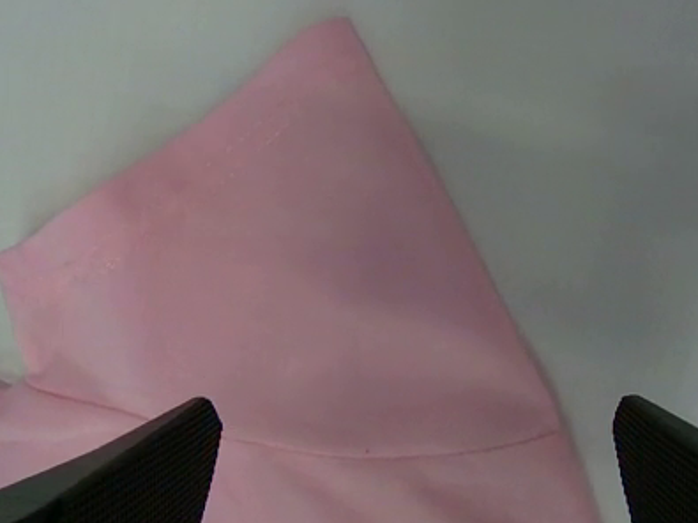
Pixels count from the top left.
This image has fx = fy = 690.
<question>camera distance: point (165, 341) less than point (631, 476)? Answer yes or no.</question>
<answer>no</answer>
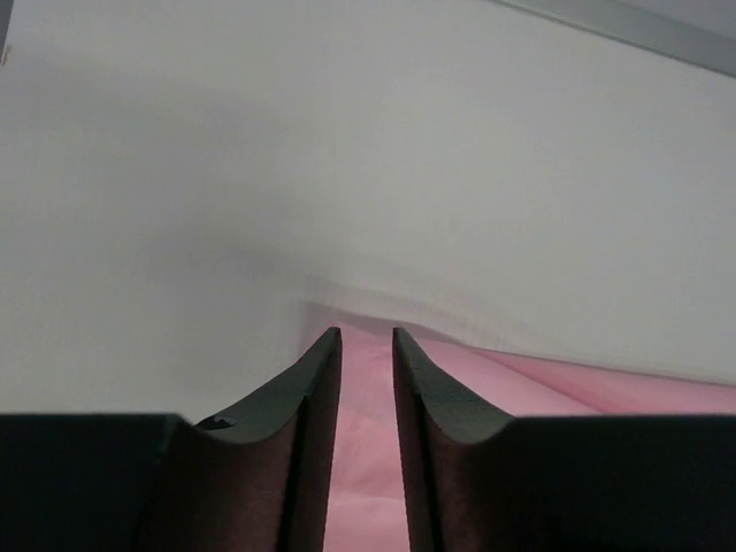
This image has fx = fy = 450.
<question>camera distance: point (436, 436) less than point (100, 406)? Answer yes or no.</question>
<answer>yes</answer>
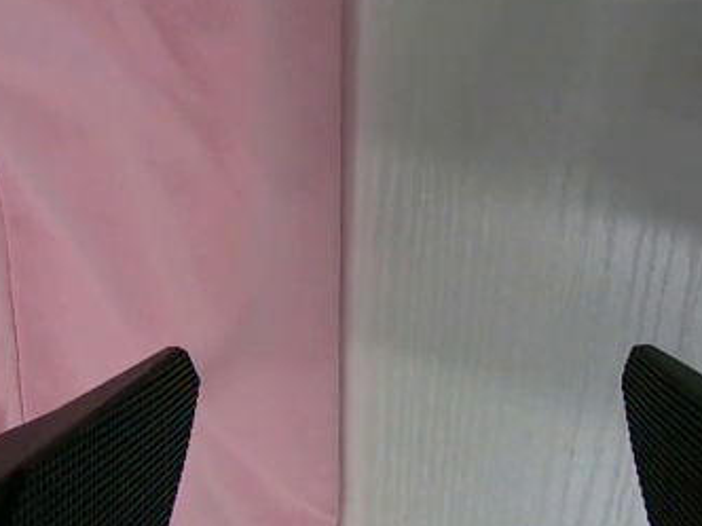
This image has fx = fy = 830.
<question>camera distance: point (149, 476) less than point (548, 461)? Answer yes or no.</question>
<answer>yes</answer>
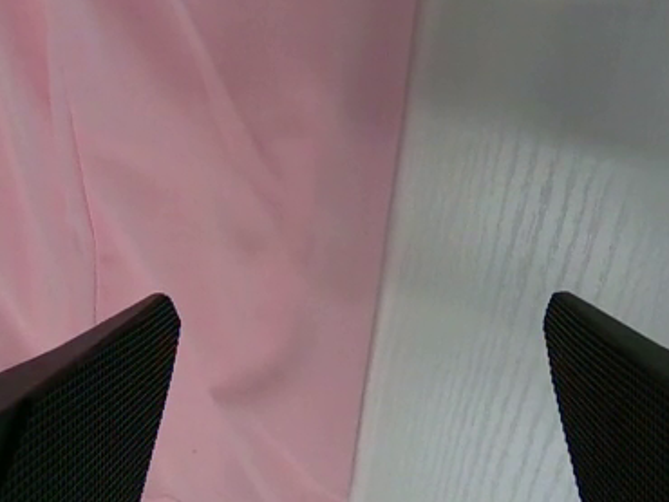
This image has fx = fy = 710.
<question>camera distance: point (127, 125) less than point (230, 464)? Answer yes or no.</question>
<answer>yes</answer>
